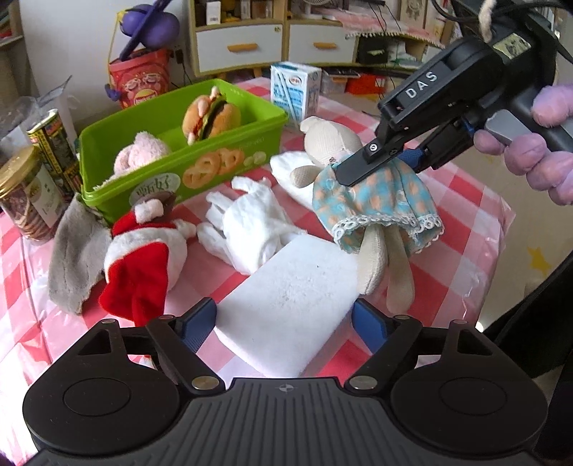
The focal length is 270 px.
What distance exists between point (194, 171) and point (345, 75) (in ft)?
4.058

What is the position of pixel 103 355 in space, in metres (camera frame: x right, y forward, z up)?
(-0.055, 0.062, -0.034)

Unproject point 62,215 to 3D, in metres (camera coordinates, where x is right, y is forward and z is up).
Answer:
(-0.305, 0.270, 0.036)

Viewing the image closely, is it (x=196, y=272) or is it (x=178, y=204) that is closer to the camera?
(x=196, y=272)

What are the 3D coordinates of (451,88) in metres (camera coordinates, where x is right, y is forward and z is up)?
(0.087, 0.104, 0.081)

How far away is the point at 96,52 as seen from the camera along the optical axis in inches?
29.69

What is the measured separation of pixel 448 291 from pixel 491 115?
174 mm

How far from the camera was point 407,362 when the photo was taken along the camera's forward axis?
73 mm

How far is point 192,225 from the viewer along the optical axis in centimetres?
25.1

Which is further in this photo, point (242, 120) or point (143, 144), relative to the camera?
point (242, 120)

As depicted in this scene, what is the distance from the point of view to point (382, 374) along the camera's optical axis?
6.3 centimetres

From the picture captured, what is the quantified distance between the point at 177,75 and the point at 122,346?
131.0cm

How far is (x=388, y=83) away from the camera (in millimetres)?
1273

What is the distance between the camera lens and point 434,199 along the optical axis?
31.1 centimetres

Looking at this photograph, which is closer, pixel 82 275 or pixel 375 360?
pixel 375 360

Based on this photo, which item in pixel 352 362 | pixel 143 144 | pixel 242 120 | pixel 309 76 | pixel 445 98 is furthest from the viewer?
pixel 242 120

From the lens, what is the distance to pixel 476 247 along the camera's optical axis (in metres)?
0.265

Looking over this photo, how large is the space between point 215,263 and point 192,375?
184 mm

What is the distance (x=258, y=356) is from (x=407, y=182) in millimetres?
146

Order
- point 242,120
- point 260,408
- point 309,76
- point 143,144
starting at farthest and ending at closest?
point 242,120 > point 309,76 > point 143,144 > point 260,408

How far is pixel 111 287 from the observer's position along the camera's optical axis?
0.157m

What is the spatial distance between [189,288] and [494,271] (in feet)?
1.107

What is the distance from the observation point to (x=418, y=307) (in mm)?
219
